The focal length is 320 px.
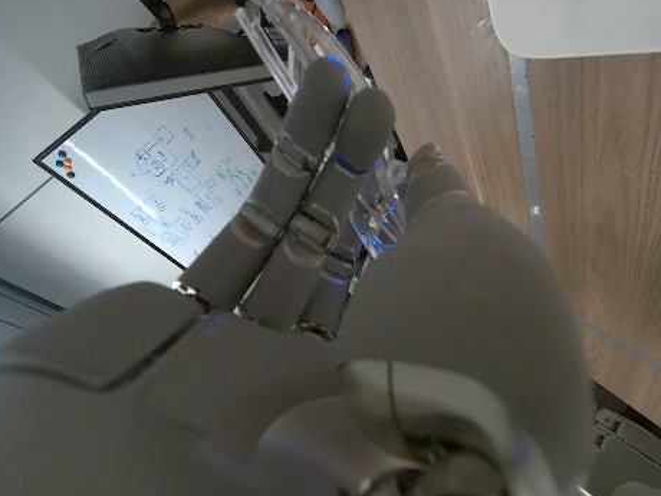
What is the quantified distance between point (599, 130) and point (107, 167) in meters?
1.96

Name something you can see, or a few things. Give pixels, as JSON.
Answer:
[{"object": "clear-framed glasses", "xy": [381, 209]}]

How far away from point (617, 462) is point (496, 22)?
405 mm

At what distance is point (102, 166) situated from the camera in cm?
168.8

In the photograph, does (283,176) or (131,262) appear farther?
(131,262)

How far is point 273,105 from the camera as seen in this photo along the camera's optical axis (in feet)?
5.68

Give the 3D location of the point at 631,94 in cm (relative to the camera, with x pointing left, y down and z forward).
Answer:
(-23.3, -11.0, 22.4)

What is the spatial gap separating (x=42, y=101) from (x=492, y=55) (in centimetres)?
213.2

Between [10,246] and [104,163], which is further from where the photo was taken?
[10,246]

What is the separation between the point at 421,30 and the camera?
0.36m

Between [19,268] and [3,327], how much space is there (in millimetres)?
345

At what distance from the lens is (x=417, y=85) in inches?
17.19

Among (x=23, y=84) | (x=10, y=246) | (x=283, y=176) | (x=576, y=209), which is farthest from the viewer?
(x=10, y=246)

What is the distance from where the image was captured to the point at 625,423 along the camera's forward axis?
0.29 m

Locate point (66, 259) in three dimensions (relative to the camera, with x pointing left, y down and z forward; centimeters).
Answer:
(148.0, 6.6, 200.7)

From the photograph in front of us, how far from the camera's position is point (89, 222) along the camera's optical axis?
6.525 ft

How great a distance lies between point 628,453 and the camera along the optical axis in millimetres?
283

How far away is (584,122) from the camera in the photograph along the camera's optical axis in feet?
0.89
